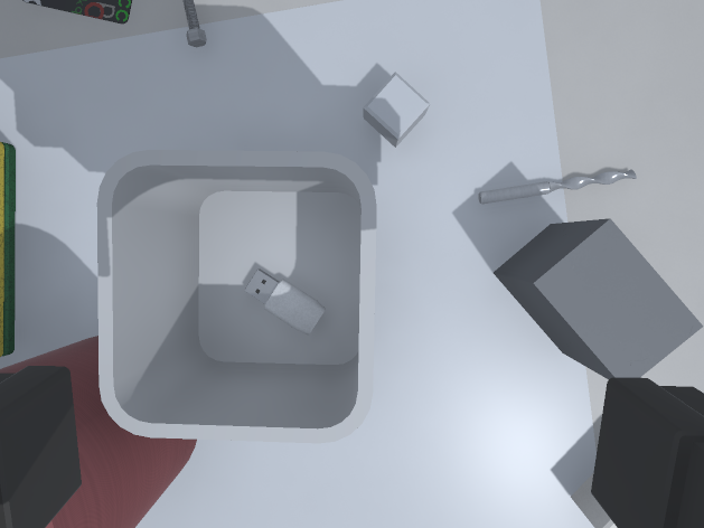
> which of the bolt at pixel (194, 30) and the block at pixel (598, 298) does the camera see from farther away
The bolt.
> How far is the spot at (670, 272) from where the picture was taken? (Unit: cm) No need to be exact.
21 cm.
> Camera-to-USB stick at pixel (285, 301) range? (Unit: cm) No need to be exact.
21 cm.
> What distance separates the cube at pixel (395, 110) from the block at pixel (598, 298)? (Unit: cm) No need to be exact.
11 cm.
